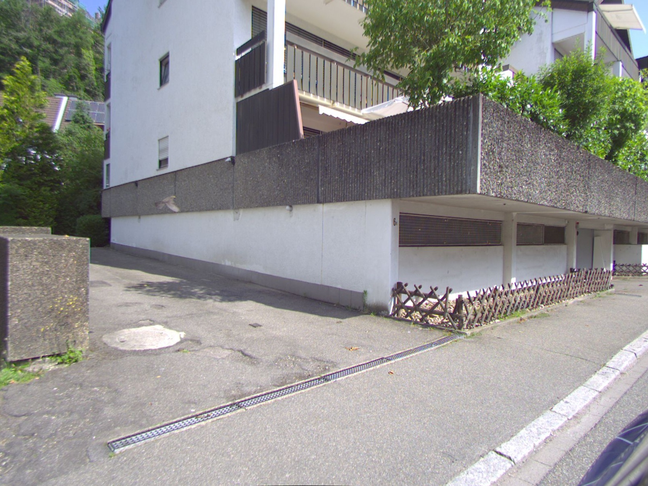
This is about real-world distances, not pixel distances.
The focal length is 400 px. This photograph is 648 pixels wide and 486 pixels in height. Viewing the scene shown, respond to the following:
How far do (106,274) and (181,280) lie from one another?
2.19m

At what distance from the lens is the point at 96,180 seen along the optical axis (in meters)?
22.1

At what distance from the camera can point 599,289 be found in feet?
36.8

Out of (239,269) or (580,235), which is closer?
(239,269)

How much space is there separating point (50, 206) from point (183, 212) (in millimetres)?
12192

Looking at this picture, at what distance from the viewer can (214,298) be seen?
7610mm

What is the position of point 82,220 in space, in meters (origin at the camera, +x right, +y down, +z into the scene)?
(-11.57, -1.03, 18.72)

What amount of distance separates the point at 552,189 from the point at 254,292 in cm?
601

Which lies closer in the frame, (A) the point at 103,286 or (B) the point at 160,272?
(A) the point at 103,286

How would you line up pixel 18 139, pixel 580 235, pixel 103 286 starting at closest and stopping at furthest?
1. pixel 103 286
2. pixel 580 235
3. pixel 18 139

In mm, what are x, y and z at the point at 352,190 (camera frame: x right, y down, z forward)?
(499, -900, 7270)

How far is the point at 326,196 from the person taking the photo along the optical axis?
775 cm

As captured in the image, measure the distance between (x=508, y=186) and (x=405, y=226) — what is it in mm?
1889

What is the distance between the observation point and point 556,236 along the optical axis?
13.1 meters

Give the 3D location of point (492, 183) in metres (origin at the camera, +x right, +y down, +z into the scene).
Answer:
(2.40, -0.82, 5.85)

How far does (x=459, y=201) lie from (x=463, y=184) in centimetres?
193

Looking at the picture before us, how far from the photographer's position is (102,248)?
18.4 metres

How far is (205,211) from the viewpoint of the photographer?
11598 millimetres

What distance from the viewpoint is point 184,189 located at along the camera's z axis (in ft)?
40.8

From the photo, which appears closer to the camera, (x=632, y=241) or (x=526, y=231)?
(x=526, y=231)

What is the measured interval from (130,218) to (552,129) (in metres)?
15.2

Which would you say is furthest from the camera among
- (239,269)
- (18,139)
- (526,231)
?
(18,139)

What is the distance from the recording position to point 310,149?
810cm
